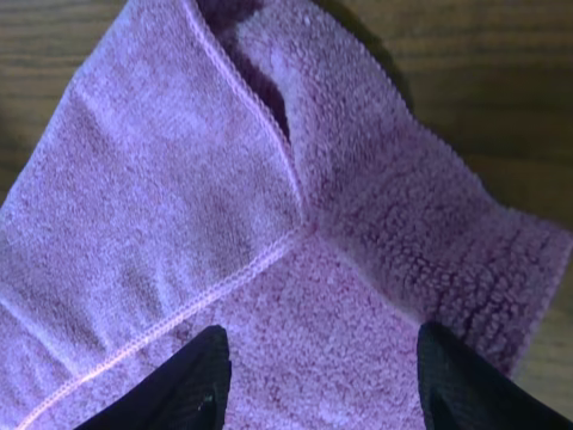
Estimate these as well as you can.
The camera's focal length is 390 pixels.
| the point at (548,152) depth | 11 cm |
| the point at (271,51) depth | 13 cm |
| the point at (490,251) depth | 10 cm |
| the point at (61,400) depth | 19 cm |
